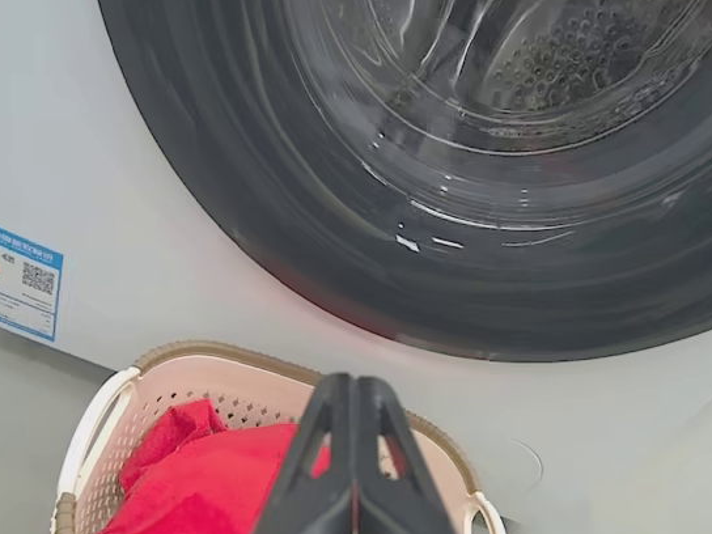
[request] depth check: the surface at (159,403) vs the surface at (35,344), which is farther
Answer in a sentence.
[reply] Of the surface at (159,403) and the surface at (35,344), the more distant from the viewpoint is the surface at (35,344).
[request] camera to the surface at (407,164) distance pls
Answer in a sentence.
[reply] From the viewpoint of this photo, the surface at (407,164) is 41.9 cm away.
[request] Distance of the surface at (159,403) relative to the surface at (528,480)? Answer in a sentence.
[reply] distance from the surface at (528,480) to the surface at (159,403) is roughly 32.8 cm
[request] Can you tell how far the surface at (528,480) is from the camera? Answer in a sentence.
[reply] Relative to the camera, the surface at (528,480) sits at a depth of 56.1 cm.
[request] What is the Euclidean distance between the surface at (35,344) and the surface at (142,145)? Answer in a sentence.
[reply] The straight-line distance between the surface at (35,344) and the surface at (142,145) is 23.3 cm.
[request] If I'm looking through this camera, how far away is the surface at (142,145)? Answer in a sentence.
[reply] The distance between the lens and the surface at (142,145) is 42.9 cm.
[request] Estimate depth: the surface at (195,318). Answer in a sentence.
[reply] The z-distance from the camera to the surface at (195,318) is 50.6 cm.
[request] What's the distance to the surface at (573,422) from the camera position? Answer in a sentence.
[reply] In this image, the depth of the surface at (573,422) is roughly 50.5 cm.
